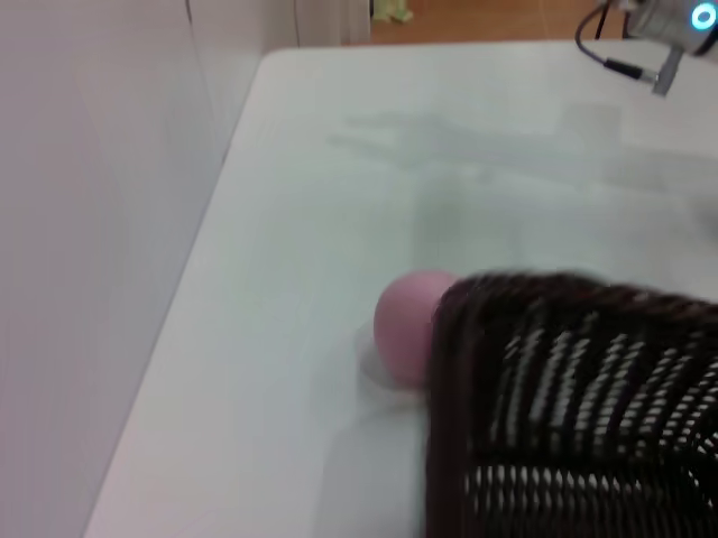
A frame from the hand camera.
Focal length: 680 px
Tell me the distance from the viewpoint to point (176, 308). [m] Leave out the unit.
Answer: 0.578
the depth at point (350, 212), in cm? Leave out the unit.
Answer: 65.9
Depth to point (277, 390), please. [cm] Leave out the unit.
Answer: 51.1
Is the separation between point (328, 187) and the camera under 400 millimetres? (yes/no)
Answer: No
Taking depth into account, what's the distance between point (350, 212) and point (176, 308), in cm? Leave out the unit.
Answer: 19.0
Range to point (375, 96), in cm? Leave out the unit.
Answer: 81.1
